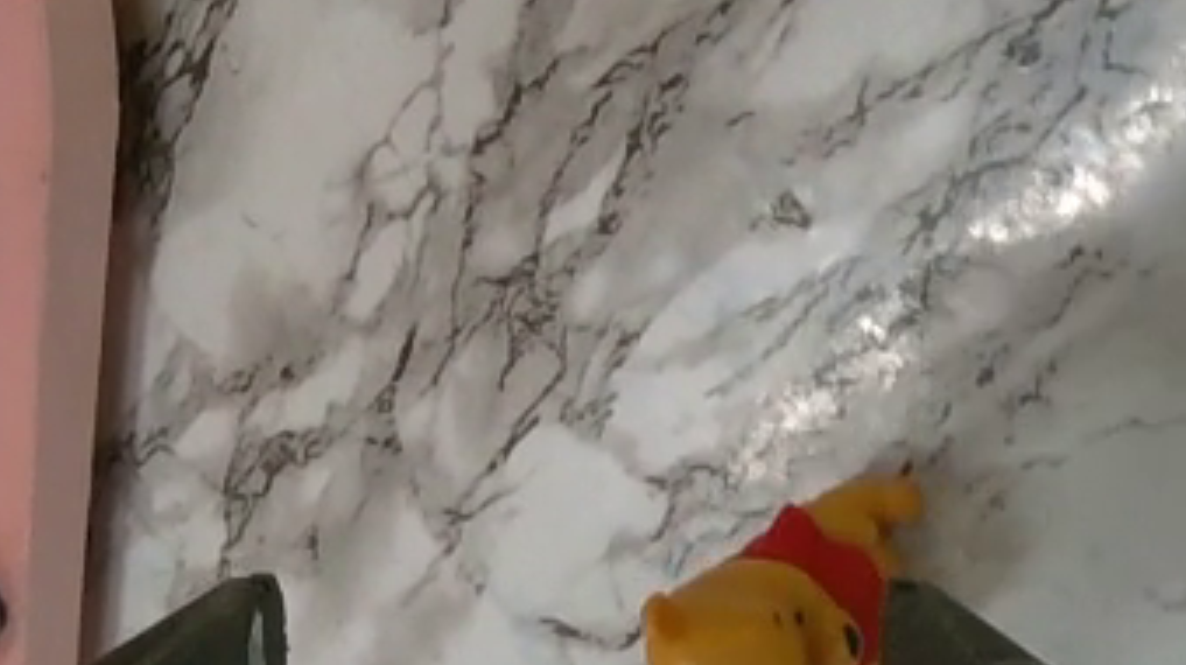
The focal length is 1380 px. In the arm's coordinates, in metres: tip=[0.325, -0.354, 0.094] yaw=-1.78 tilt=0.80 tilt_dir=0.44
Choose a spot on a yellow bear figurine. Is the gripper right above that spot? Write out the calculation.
Yellow bear figurine: at (767, 635)
Spot straight below the gripper: (855, 450)
Offset right in the image ≈ 0.006 m (measured in the arm's xy plane; from this camera angle, the point appears left of the landing spot)
Offset up in the image ≈ -0.014 m
Image right, in the arm's axes = (cos(yaw), sin(yaw)) = (cos(-1.78), sin(-1.78)) = (-0.208, -0.978)
Image up, in the arm's axes = (-sin(yaw), cos(yaw)) = (0.978, -0.208)
Move = offset right * image right + offset up * image up = 0.006 * (-0.208, -0.978) + (-0.014) * (0.978, -0.208) = (-0.015, -0.003) m
Goal = tip + move = (0.325, -0.354) + (-0.015, -0.003) = (0.310, -0.357) m
Length of the move = sqrt((-0.015)^2 + (-0.003)^2) = 0.015 m
Lined up (within 0.02 m)? 0.015 < 0.02, so yes
